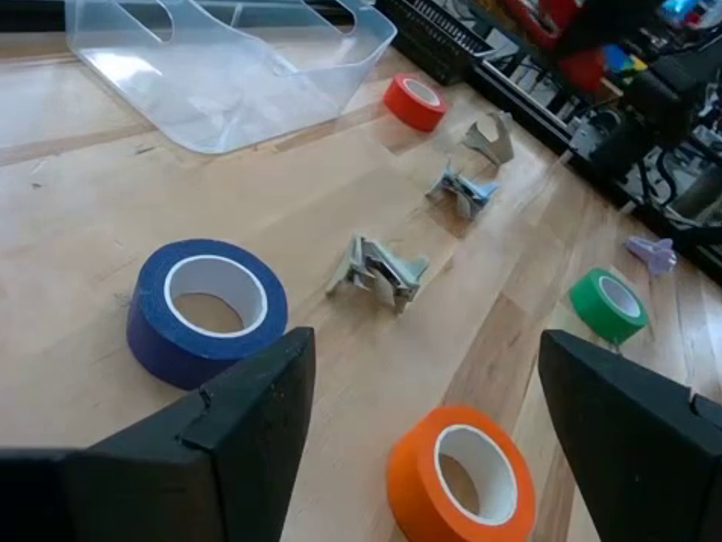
If the robot was trying to centre the purple-blue tape roll at [187, 352], did its aim overshoot to the right?
Yes
Rebuilding this photo as paper cutout layers, should the green tape roll at [608, 305] be placed in front of the orange-red tape roll at [457, 433]?
No
First claim: the green tape roll at [608, 305] is not nearer the camera than the orange-red tape roll at [457, 433]. Second claim: the orange-red tape roll at [457, 433] is not nearer the camera than the green tape roll at [608, 305]. Which is accurate, the first claim or the second claim?
The first claim
If a box is put right beside the purple-blue tape roll at [187, 352] on its left-hand side in the picture, is it horizontally closer to the green tape roll at [608, 305] than the purple-blue tape roll at [187, 352] is?
No
Shove the orange-red tape roll at [457, 433] away from the green tape roll at [608, 305]: does it go left or right in this picture?
Left
